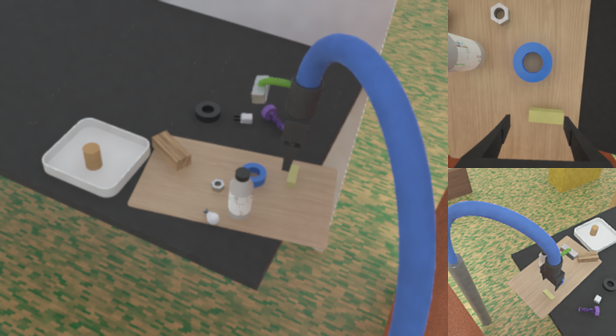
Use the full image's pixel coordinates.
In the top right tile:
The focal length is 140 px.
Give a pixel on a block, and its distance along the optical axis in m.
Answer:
[546, 115], 0.220 m

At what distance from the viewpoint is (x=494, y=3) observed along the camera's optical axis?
21.2cm

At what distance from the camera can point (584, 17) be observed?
204mm

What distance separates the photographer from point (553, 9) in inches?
8.12

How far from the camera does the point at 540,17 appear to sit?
21.0 centimetres

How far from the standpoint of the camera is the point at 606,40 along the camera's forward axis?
208 millimetres

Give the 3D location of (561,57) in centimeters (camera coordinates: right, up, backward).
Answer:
(4.8, 4.3, -21.7)

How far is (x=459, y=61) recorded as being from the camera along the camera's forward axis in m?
0.161

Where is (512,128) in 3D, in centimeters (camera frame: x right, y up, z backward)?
(-3.4, -8.0, -24.5)

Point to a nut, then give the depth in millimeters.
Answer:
[496, 11], 207 millimeters

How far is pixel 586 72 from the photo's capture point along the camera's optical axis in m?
0.219

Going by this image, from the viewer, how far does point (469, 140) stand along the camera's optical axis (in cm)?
25.7
